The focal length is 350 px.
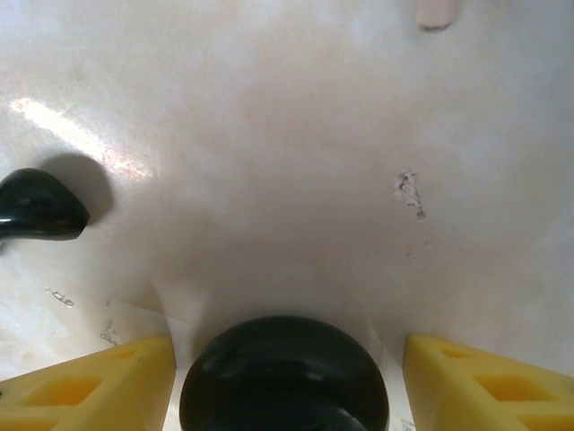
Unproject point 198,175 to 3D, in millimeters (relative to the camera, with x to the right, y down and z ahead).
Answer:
(-18, -9, 73)

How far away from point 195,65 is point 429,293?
0.07 meters

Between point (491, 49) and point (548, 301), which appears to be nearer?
point (491, 49)

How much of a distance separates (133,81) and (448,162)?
0.209 ft

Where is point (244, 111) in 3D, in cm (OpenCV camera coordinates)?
(-0.8, -2.1, 6.8)

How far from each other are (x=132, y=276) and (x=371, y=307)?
0.06 m

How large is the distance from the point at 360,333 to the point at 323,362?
0.02 m

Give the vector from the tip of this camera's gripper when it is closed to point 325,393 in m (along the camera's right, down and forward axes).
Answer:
(0.007, 0.001, -0.020)

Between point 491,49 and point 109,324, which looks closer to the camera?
point 491,49

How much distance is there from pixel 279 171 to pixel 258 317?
37mm

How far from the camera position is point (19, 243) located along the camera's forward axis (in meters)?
0.08

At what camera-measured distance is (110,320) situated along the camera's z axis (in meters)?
0.09

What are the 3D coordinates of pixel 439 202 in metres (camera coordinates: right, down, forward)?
(0.032, -0.004, 0.075)

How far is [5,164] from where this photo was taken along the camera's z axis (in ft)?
0.23

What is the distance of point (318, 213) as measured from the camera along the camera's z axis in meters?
0.08

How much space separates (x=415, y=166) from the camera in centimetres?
7.2

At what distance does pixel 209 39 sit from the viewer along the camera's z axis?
0.06 m

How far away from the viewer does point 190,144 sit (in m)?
0.07

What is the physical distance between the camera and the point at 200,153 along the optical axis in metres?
0.07

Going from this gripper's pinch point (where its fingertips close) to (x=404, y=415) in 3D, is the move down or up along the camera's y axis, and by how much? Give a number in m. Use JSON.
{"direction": "down", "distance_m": 0.021}

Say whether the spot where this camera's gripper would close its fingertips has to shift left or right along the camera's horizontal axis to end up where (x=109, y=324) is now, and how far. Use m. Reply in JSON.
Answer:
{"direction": "left", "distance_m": 0.045}

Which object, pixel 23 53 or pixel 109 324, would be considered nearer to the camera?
pixel 23 53

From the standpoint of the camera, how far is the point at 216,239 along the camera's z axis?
0.08 meters

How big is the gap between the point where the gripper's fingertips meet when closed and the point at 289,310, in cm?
1.5
